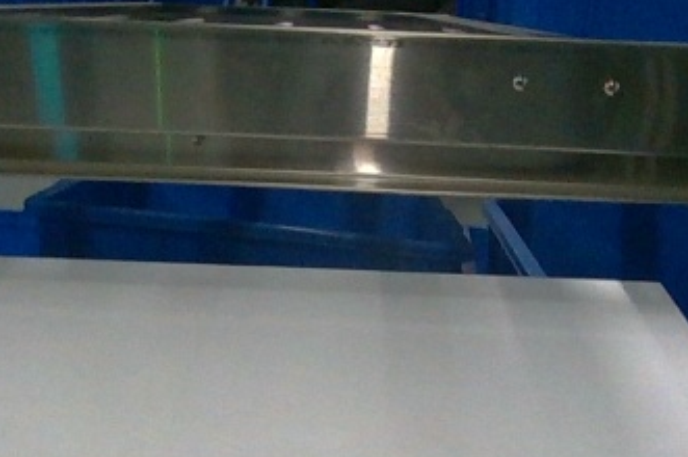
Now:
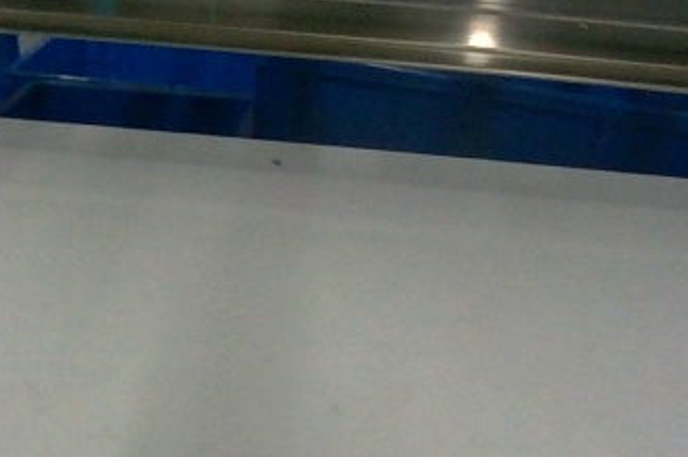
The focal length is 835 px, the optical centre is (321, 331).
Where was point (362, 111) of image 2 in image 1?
[129, 252]
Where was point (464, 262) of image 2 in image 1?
[106, 334]
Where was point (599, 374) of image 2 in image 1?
[186, 408]
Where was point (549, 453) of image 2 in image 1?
out of view
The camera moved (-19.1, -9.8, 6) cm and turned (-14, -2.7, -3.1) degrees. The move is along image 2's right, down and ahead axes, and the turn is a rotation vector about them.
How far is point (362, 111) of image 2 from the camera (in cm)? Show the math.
In image 1: (129, 252)
Lens distortion: small
Corrected for the turn = (129, 252) rotated by (14, 2.7, 3.1) degrees = (171, 29)
Disparity in x = 171 − 362 = -191 px
Pixels from centre = 171 − 321 = -150 px
Depth = (focal length × move right − pixels from centre × move ahead) ÷ disparity = (835 × (-19.1) − (-150) × 6) ÷ (-191) = (-15948.5 − (-900)) ÷ (-191) = -15048.5 ÷ (-191) = 78.8 cm
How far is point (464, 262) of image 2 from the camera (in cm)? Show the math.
In image 1: (106, 334)
Lens distortion: small
Corrected for the turn = (106, 334) rotated by (14, 2.7, 3.1) degrees = (147, 116)
Disparity in x = 147 − 464 = -317 px
Pixels from centre = 147 − 321 = -174 px
Depth = (focal length × move right − pixels from centre × move ahead) ÷ disparity = (835 × (-19.1) − (-174) × 6) ÷ (-317) = (-15948.5 − (-1044)) ÷ (-317) = -14904.5 ÷ (-317) = 47.0 cm
